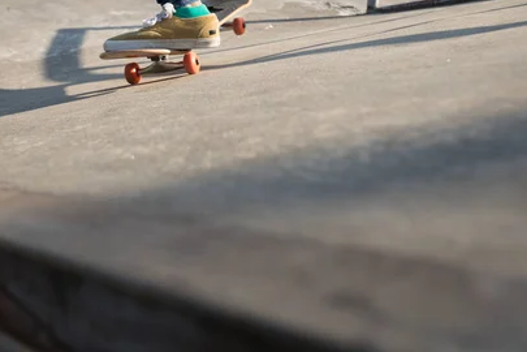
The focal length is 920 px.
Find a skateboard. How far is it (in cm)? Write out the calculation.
Location: (188, 54)
Opposite edges: (124, 74), (250, 4)
Apparent size = sqrt((250 - 124)**2 + (74 - 4)**2) = 144 px
Actual size ~ 36.5 cm
Distance from the camera = focal length * actual size / apparent size = 920 * 36.5 / 144 = 233.2 cm
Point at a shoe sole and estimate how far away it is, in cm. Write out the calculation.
Location: (163, 44)
Opposite edges: (103, 46), (220, 42)
Apparent size = sqrt((220 - 103)**2 + (46 - 42)**2) = 117 px
Actual size ~ 27.9 cm
Distance from the camera = focal length * actual size / apparent size = 920 * 27.9 / 117 = 219.4 cm
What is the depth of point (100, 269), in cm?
120.8
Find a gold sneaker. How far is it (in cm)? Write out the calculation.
Location: (169, 33)
Opposite edges: (106, 41), (217, 28)
Apparent size = sqrt((217 - 106)**2 + (41 - 28)**2) = 112 px
Actual size ~ 26.5 cm
Distance from the camera = focal length * actual size / apparent size = 920 * 26.5 / 112 = 217.7 cm
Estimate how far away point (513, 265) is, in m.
1.16
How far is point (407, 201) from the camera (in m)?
1.26
